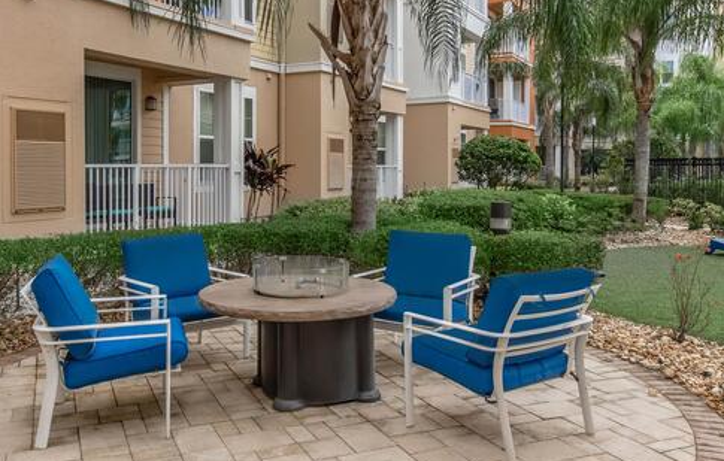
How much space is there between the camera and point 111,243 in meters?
6.84

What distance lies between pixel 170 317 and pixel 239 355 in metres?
0.85

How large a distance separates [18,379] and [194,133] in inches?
360

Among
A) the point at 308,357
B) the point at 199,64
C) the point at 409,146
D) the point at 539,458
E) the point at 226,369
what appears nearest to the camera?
the point at 539,458

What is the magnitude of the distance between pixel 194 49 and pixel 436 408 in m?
7.96

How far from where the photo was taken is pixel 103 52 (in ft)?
30.5

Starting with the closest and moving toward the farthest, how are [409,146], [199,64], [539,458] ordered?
[539,458]
[199,64]
[409,146]

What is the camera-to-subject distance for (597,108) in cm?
2742

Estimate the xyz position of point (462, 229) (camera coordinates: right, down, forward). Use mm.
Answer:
(1234, -21, 8439)

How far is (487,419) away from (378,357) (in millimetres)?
1609

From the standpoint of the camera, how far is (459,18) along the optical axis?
972cm

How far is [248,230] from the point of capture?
788cm

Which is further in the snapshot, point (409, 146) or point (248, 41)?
point (409, 146)

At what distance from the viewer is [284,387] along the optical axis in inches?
186

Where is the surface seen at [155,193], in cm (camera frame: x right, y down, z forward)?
(-320, -58, 1053)

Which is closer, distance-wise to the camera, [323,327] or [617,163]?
[323,327]

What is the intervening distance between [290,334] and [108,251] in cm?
297

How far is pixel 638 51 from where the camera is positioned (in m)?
15.7

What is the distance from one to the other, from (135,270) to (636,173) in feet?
45.6

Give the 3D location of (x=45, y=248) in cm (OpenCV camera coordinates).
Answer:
(-297, 17, 638)

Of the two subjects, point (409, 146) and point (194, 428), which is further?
point (409, 146)

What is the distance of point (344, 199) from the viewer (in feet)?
40.3

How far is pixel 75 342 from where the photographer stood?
4.04 meters
